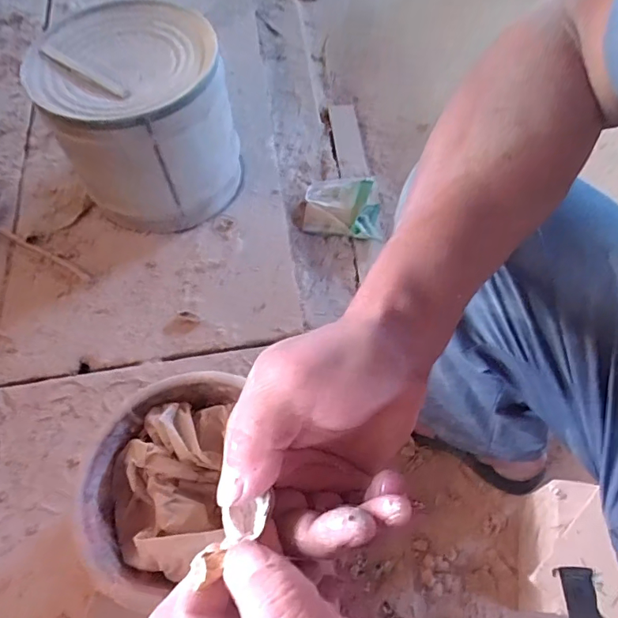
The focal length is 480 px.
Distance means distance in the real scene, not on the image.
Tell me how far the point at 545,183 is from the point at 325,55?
0.990 meters

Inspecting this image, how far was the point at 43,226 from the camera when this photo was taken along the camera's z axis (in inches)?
34.21

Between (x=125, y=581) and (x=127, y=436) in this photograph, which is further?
(x=127, y=436)

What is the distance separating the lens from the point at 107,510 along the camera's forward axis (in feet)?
1.609

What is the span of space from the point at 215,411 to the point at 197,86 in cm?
43.3

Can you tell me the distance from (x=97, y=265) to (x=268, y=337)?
0.314m

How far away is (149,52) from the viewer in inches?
29.71

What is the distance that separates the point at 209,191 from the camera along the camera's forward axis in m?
0.835

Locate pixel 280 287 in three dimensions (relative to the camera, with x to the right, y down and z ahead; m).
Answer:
(-0.045, -0.030, 0.807)

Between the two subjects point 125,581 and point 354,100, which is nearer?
point 125,581

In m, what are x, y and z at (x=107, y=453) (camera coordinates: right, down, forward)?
(-0.208, 0.151, 0.485)

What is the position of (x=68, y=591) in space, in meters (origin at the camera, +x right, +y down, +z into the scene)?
(-0.258, 0.305, 0.487)

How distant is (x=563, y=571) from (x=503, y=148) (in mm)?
460

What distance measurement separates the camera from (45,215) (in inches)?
34.85

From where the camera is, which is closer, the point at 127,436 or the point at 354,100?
the point at 127,436

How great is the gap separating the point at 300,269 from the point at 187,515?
1.667 feet

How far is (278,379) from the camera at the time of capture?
0.654 feet

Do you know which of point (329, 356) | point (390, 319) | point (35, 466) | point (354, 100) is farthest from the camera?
point (354, 100)

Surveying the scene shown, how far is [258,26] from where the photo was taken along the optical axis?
1197mm

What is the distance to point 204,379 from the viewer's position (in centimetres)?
51.2

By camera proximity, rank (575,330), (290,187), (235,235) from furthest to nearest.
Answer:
(290,187) → (235,235) → (575,330)

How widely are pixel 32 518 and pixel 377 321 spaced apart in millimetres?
615

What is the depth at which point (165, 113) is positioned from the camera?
0.682 metres
